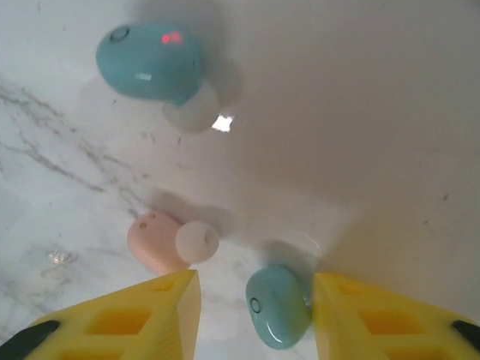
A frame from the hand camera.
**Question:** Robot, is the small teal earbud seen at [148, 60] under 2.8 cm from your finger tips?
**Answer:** No.

